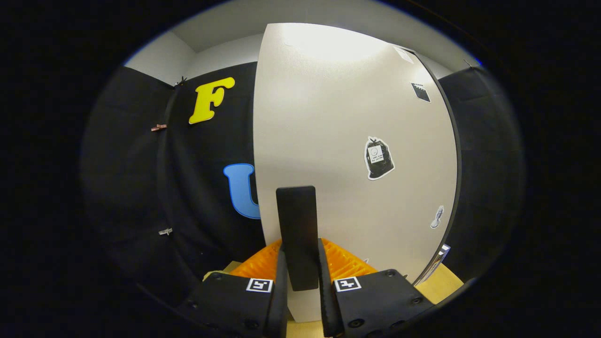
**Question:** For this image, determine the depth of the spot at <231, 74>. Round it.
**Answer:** The depth is 60 cm.

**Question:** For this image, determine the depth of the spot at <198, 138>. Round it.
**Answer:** The depth is 60 cm.

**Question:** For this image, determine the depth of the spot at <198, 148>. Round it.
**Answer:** The depth is 61 cm.

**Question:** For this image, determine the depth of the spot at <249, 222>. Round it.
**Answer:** The depth is 64 cm.

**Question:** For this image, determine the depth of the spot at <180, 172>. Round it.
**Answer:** The depth is 59 cm.

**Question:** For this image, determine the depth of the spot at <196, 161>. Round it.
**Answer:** The depth is 61 cm.

